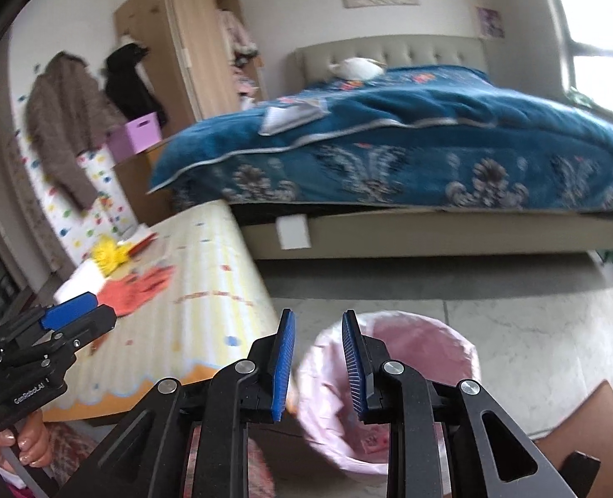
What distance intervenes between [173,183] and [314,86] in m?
1.710

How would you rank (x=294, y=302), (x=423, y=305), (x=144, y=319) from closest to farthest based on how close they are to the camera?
(x=144, y=319) → (x=423, y=305) → (x=294, y=302)

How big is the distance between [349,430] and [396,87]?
5.861 ft

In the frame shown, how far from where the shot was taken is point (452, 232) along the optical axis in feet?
1.867

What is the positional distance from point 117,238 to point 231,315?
1.568 meters

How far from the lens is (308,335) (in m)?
0.670

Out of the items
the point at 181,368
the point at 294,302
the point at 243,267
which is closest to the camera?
the point at 181,368

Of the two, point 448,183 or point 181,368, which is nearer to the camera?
point 181,368

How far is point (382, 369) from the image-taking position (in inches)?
2.82

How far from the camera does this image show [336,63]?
1735mm

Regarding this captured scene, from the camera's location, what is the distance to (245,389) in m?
0.069

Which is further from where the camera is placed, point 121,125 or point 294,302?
point 121,125

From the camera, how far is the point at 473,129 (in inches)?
15.13

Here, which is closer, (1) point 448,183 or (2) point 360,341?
(2) point 360,341

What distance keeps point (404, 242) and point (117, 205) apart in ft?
5.488

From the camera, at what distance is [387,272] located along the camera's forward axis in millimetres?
790

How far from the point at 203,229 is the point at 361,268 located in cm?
54.5

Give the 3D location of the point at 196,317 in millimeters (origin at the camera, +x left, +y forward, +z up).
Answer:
(122, 259, -75)

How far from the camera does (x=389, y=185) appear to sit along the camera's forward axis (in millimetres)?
513

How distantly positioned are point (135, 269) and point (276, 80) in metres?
2.337

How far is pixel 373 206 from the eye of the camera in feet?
1.907

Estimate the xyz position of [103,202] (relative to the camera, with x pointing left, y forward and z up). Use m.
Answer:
(1.284, 1.222, 0.300)

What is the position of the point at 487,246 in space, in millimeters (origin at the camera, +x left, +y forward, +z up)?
(-482, 561, 10)
